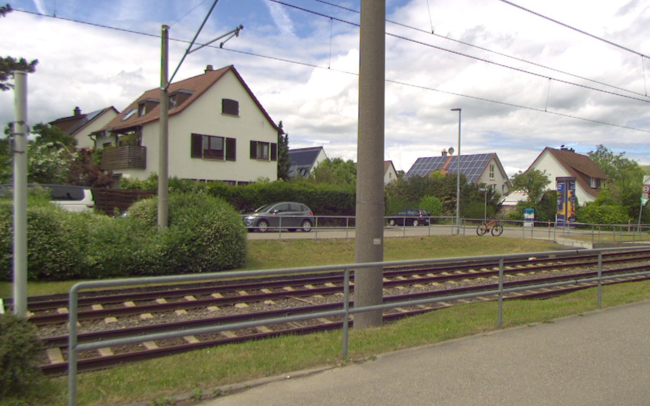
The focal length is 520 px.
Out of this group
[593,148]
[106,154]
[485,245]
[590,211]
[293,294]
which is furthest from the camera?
[593,148]

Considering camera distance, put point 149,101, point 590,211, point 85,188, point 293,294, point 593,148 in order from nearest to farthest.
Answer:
point 293,294 → point 85,188 → point 149,101 → point 590,211 → point 593,148

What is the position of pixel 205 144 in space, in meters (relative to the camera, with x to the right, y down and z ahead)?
(-8.49, -3.99, 37.52)

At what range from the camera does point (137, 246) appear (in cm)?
1490

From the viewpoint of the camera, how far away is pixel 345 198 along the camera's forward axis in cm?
3142

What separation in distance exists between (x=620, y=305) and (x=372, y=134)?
4.65m

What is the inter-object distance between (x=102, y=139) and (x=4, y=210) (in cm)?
2771

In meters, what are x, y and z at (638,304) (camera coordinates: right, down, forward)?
(4.74, 1.48, 7.63)

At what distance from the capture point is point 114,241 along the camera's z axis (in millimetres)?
14738

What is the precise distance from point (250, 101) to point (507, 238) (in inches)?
761

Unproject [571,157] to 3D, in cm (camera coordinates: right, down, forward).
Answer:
(2792, -498, 5779)

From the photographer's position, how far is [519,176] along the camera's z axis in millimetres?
44154

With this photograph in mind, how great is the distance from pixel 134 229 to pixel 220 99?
19.7 meters

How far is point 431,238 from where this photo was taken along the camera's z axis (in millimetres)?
23817

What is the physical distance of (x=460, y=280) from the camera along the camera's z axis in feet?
48.5

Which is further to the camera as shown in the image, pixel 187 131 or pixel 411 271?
pixel 187 131

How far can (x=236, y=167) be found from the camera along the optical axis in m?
34.8

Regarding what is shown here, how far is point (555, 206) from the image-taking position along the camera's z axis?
43931 mm

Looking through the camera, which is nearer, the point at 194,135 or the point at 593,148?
the point at 194,135

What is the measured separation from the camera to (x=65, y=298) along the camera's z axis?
38.6 ft

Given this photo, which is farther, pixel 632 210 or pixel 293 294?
pixel 632 210

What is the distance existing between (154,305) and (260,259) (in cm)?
776

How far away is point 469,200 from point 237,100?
20948 millimetres
